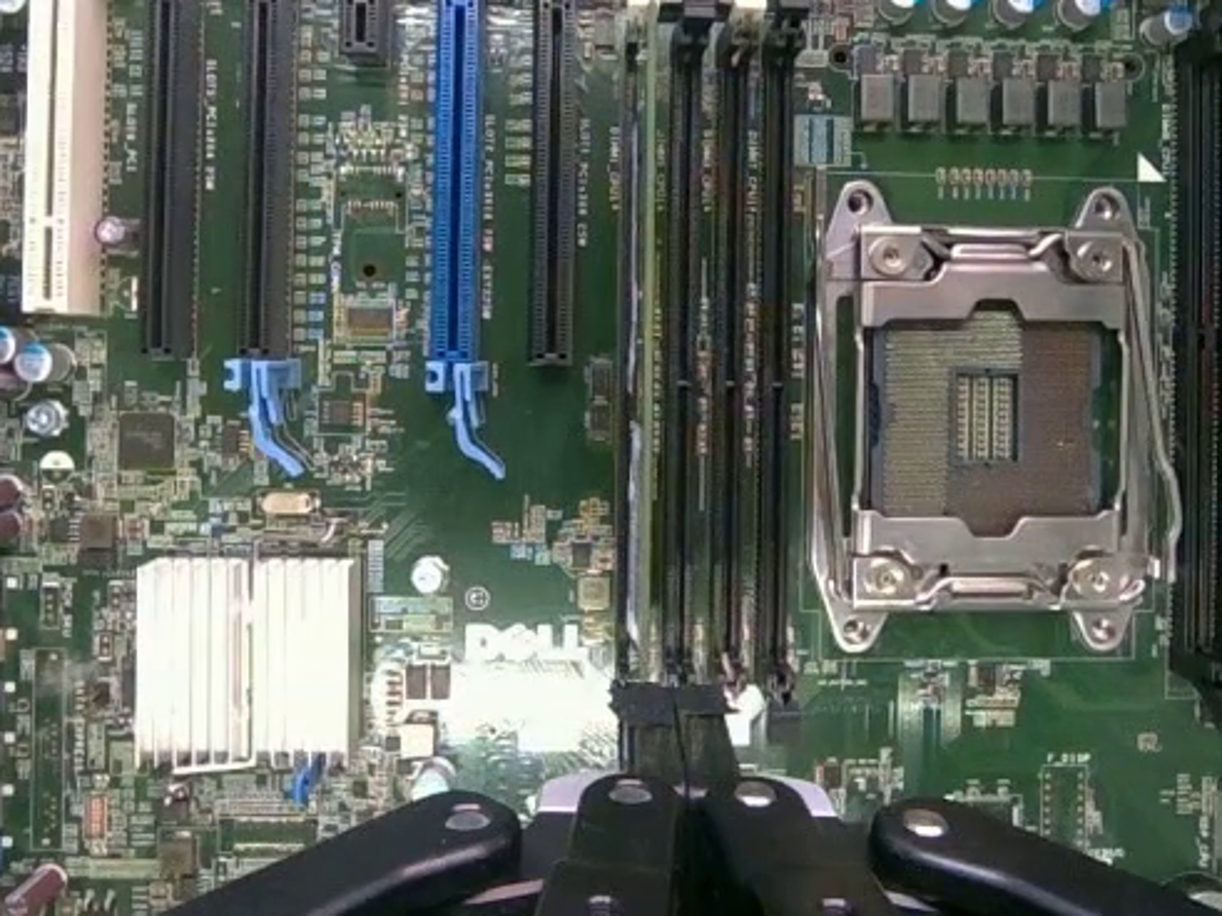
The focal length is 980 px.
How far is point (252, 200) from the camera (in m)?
0.212
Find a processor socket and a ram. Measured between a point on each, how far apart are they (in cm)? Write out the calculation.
Processor socket: pixel (994, 406), depth ~ 21.6 cm
Ram: pixel (643, 367), depth ~ 21.4 cm
Offset across the image ~ 7.8 cm
Depth offset = 21.6 - 21.4 = 0.2 cm
Distance = sqrt(offset across the image**2 + depth offset**2) = sqrt(7.8**2 + 0.2**2) = 7.8 cm
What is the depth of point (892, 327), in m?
0.215
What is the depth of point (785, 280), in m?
0.215
